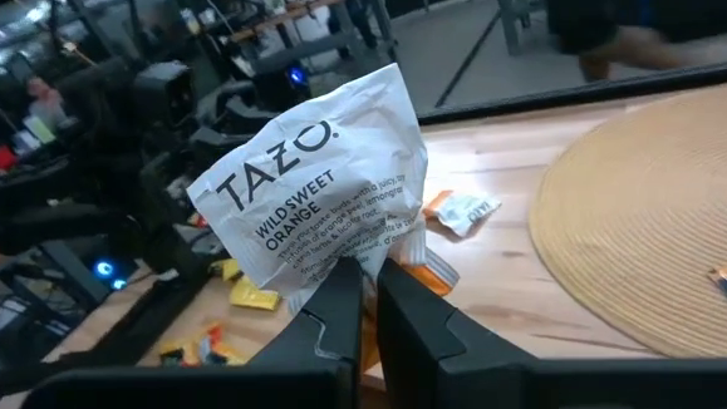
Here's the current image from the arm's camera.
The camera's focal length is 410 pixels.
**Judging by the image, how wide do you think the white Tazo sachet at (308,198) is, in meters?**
0.041

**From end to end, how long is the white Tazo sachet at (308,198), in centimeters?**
5.9

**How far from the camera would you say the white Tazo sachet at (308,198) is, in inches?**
4.0

